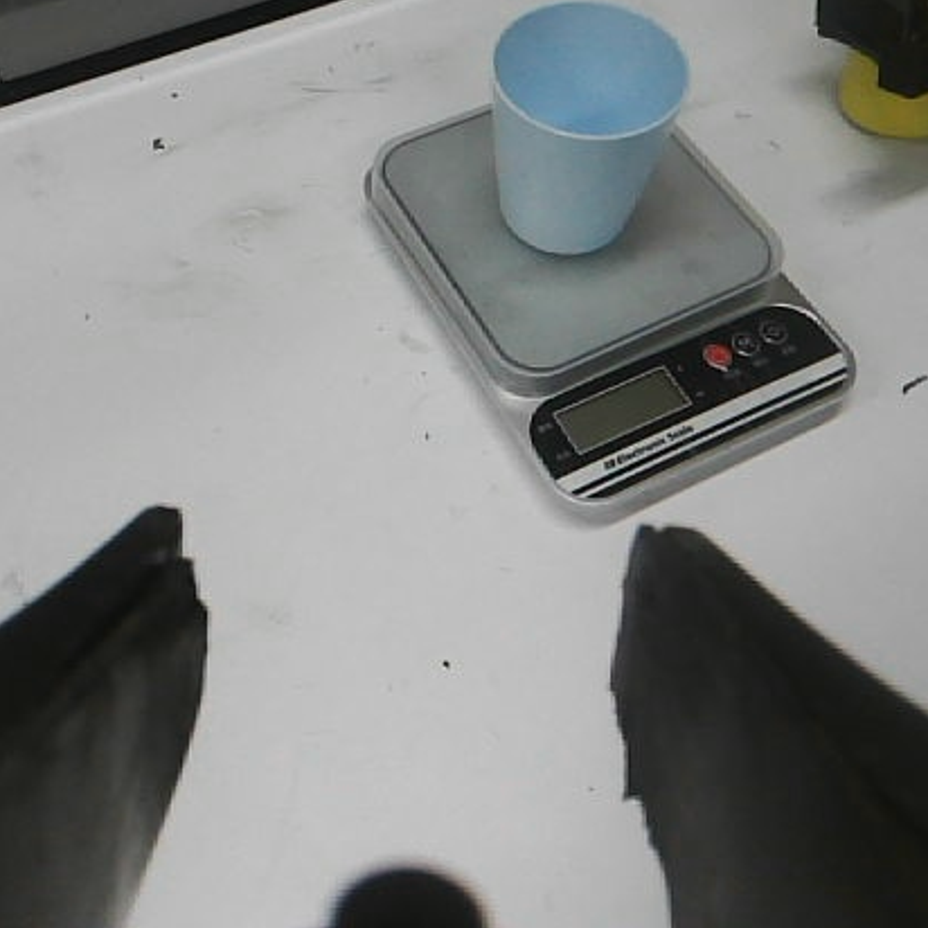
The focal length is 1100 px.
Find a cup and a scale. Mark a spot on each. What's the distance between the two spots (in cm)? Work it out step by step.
Cup: pixel (591, 75), depth ≈ 45.7 cm
Scale: pixel (645, 361), depth ≈ 45.6 cm
Offset across the image ≈ 12.0 cm
Depth offset = 45.7 - 45.6 = 0.1 cm
Straight-line distance = √(offset across the image² + depth offset²) = √(12.0² + 0.1²) = 12.0 cm
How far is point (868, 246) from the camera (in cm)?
52.6
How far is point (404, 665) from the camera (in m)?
0.40
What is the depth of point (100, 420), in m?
0.46
